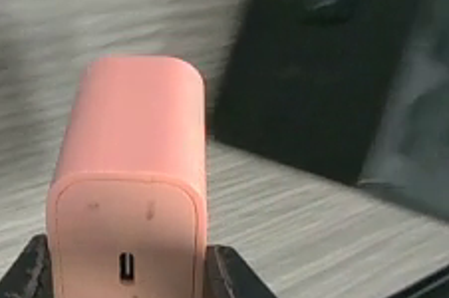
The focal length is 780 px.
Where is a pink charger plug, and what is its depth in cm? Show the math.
Location: (136, 187)
Endpoints: (46, 203), (205, 203)
Apparent span = 205 - 46 = 159 px
True span ≈ 2.6 cm
Depth = focal length * true span / apparent span = 780 * 2.6 / 159 = 12.8 cm
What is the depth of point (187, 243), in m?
0.131
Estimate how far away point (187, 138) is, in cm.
14.0
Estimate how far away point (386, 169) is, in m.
0.190
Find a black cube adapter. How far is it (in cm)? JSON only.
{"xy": [370, 78], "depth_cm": 19.1}
